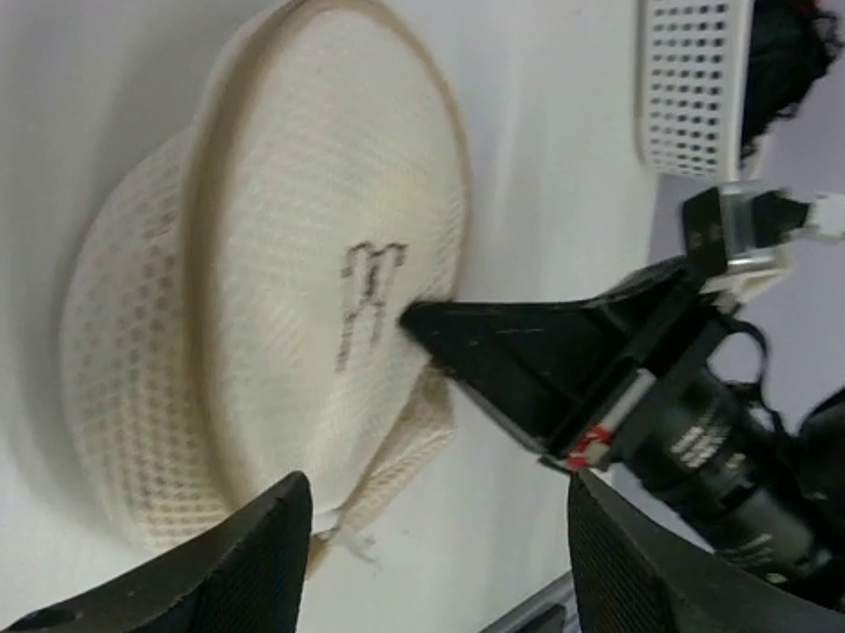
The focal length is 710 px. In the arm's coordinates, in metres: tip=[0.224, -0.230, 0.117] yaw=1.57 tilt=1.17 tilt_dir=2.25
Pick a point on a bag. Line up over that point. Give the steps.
Bag: at (286, 286)
Going straight down, the gripper lands at: (244, 445)
Offset right in the picture: about 0.014 m
Offset up in the picture: about 0.037 m
Picture right, in the arm's axes = (cos(yaw), sin(yaw)) = (cos(1.57), sin(1.57)) = (0.001, 1.000)
Picture up, in the arm's axes = (-sin(yaw), cos(yaw)) = (-1.000, 0.001)
Move = offset right * picture right + offset up * picture up = 0.014 * (0.001, 1.000) + 0.037 * (-1.000, 0.001) = (-0.037, 0.014) m
New position = tip + move = (0.224, -0.230) + (-0.037, 0.014) = (0.187, -0.216) m
Length of the move = sqrt((-0.037)^2 + 0.014^2) = 0.040 m
Lined up already (within 0.02 m)? 0.040 >= 0.02, so no
